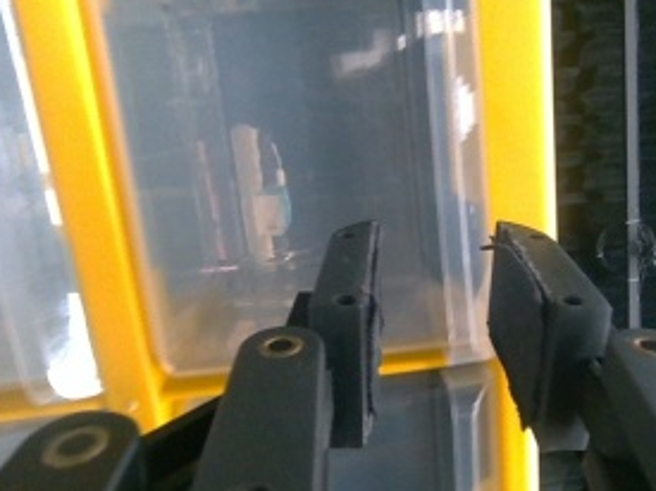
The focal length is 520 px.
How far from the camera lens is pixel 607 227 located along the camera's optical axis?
6.164 ft

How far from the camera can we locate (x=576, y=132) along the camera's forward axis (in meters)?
1.91

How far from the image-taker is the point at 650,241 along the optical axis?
5.860 ft

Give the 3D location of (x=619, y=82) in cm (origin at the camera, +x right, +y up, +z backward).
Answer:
(114.9, 64.9, -192.1)

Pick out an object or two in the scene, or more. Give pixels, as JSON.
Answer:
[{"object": "clear drawer", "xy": [285, 146]}]

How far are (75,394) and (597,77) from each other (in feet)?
7.29

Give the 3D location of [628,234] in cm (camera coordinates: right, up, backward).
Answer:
(112.9, 4.1, -181.9)

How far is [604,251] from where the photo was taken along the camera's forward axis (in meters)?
1.77

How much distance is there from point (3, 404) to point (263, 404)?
10.9 centimetres

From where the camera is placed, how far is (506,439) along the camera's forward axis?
12.5cm

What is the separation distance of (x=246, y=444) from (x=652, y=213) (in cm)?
226.0

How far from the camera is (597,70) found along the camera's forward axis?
75.71 inches

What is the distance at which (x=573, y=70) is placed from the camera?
1923mm

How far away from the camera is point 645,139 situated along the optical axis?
1.92 metres
